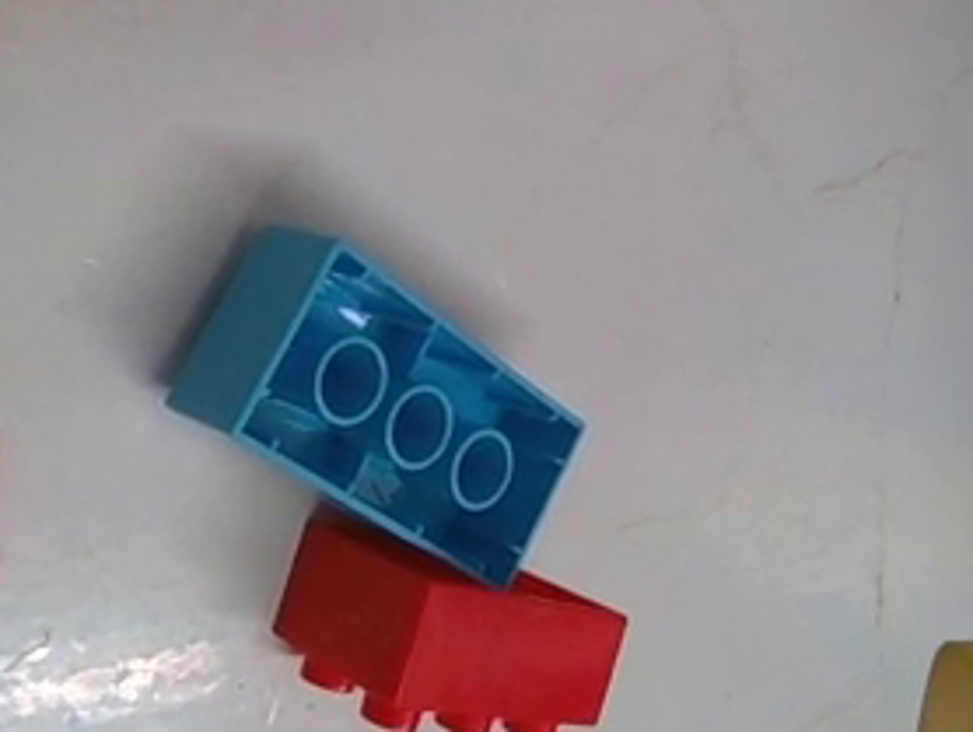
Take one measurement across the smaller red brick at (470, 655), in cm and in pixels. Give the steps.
Actual size ~ 5.7 cm
Edges: (285, 594), (607, 700)
Size in pixels = sqrt((607 - 285)**2 + (700 - 594)**2) = 339 px
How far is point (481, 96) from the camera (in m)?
0.240
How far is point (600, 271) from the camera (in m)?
0.265
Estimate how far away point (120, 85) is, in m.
0.196
